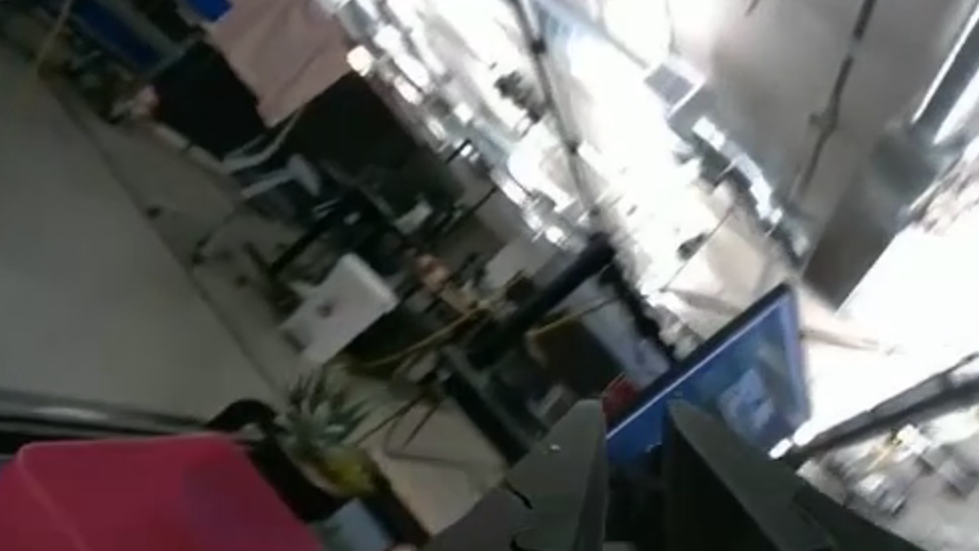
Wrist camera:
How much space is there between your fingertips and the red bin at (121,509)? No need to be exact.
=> 37 centimeters.
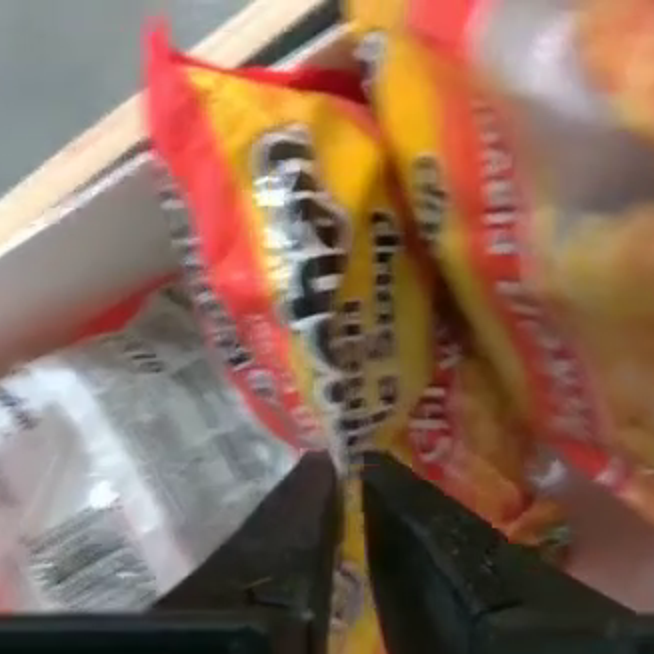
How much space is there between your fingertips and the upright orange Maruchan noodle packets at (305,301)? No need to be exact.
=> 3 centimeters.
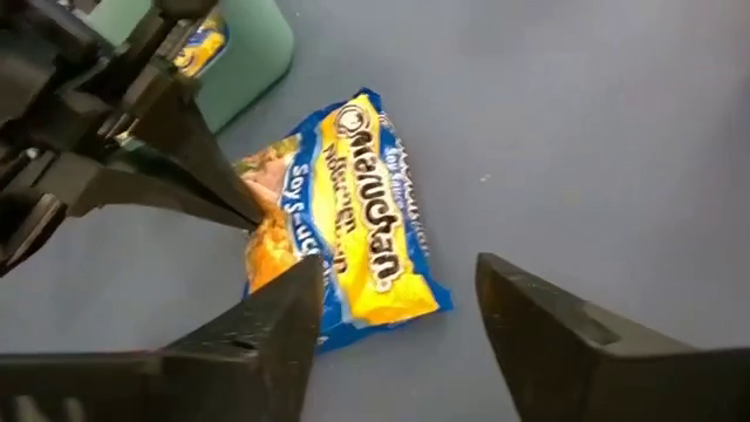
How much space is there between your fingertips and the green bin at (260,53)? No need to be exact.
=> 22 centimeters.
